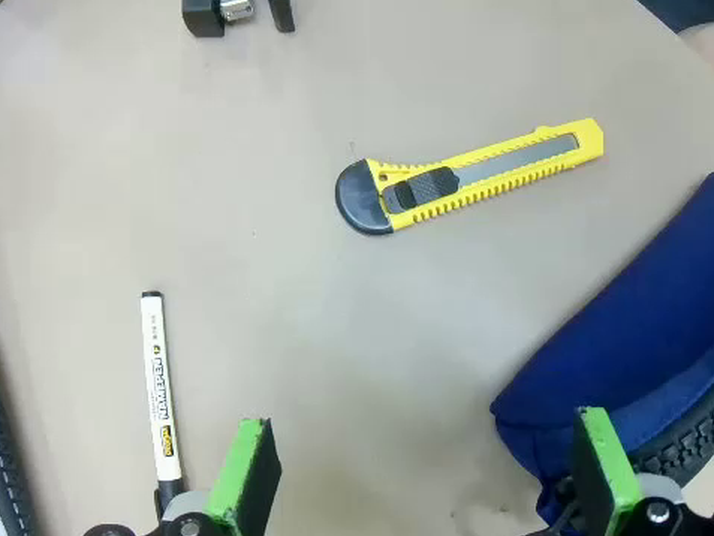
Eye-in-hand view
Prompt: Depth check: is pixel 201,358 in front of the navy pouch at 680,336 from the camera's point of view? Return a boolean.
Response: False

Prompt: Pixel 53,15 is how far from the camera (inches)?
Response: 10 inches

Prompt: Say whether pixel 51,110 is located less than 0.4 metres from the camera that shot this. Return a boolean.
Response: True

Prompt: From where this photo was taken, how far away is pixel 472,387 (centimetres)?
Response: 25 centimetres

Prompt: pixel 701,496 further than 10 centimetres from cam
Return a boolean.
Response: True

